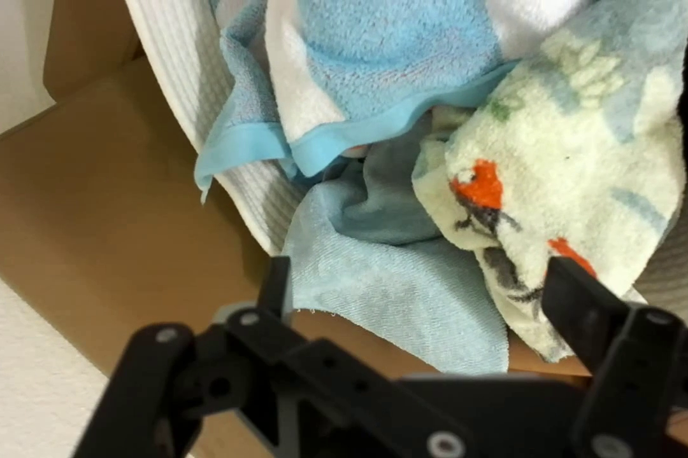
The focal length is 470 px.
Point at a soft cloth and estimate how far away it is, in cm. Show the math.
Position in the image: (552, 180)
Edge pixels: (515, 68), (665, 234)
Size in pixels = √((665 − 515)² + (234 − 68)²) = 224 px
True size ≈ 11.0 cm
Distance from the camera = focal length × true size / size in pixels = 470 × 11.0 / 224 = 23.1 cm
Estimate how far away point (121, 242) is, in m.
0.354
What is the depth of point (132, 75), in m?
0.417
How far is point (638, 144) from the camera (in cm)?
22.5
